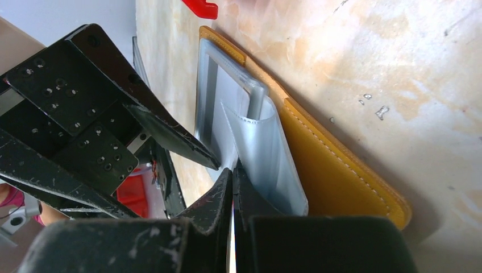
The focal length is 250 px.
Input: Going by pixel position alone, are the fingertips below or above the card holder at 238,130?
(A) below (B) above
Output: A
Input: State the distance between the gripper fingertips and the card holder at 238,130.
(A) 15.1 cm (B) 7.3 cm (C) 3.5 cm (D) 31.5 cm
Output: C
